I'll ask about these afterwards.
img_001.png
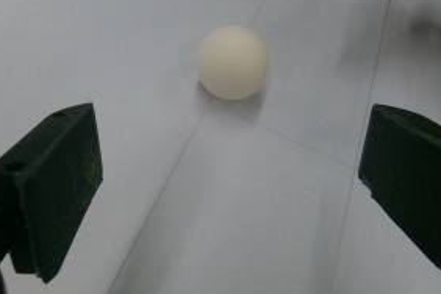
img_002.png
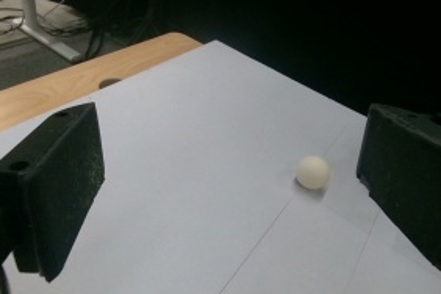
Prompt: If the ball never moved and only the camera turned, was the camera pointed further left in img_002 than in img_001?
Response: Yes.

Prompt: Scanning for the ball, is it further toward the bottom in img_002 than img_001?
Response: Yes.

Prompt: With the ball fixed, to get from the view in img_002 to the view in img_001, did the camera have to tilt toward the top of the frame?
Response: No.

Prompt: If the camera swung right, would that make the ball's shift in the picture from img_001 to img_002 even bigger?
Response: No.

